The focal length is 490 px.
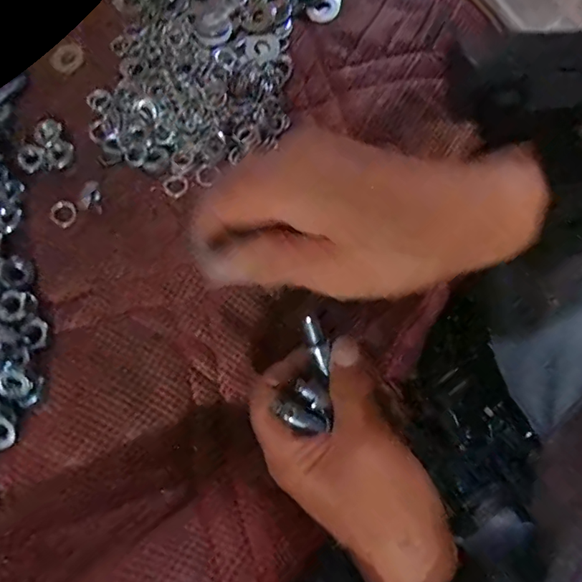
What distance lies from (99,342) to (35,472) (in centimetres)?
6.8

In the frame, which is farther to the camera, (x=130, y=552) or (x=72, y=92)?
(x=72, y=92)

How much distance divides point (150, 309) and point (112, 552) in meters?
0.118

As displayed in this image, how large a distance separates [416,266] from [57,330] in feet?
0.620

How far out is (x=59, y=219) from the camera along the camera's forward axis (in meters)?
0.277

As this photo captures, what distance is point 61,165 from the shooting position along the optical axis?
289 mm

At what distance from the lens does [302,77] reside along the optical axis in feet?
1.011

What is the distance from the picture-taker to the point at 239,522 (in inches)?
9.21

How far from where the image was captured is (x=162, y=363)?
0.863ft

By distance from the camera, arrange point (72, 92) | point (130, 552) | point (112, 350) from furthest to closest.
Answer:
point (72, 92) → point (112, 350) → point (130, 552)

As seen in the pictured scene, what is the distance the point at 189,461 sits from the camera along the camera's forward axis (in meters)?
0.245

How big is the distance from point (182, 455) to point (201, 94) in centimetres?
20.2

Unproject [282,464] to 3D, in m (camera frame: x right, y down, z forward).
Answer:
(-0.004, 0.083, 0.237)

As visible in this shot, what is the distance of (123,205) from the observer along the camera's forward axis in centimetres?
28.2

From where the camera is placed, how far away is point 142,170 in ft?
0.941

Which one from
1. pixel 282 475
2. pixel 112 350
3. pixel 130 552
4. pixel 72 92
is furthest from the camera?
pixel 72 92

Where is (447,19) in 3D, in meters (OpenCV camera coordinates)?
(0.100, -0.174, 0.317)

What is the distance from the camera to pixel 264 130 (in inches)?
11.42

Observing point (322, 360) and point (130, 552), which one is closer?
point (130, 552)

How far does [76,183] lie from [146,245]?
0.183ft

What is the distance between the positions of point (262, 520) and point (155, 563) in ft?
0.168

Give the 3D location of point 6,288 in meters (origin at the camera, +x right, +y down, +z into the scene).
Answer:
(-0.150, -0.001, 0.260)

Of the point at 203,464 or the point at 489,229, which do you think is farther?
the point at 203,464
